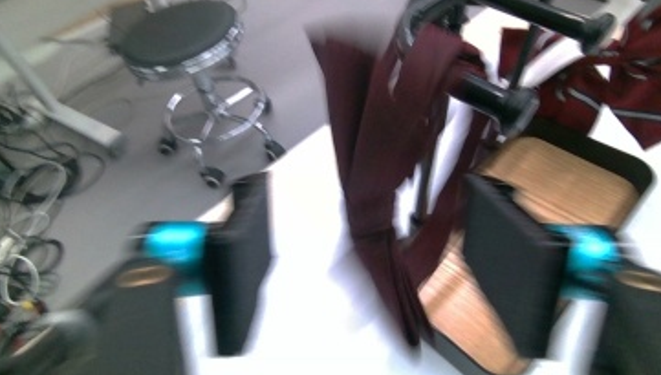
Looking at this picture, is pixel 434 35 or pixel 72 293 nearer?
pixel 434 35

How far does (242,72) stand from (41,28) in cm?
70.2

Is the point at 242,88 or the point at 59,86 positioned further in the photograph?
the point at 59,86

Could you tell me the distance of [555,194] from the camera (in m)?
0.298

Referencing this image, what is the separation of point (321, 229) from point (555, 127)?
0.207 meters

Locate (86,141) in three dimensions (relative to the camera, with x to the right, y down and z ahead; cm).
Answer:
(-88.0, -16.6, 142.5)

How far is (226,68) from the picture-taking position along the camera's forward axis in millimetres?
1626

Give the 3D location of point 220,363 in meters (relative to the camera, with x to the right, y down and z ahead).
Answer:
(-0.070, 0.113, 0.254)

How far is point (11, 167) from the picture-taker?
1.306m

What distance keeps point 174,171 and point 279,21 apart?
953 millimetres

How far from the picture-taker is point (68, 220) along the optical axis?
1197mm

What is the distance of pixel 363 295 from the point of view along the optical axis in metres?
0.273

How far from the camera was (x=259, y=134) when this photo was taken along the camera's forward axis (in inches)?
52.94

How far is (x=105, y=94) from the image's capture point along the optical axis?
1.608 meters

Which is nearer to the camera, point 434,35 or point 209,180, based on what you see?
point 434,35

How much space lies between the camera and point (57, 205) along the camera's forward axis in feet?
4.061

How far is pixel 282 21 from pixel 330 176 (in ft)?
5.522
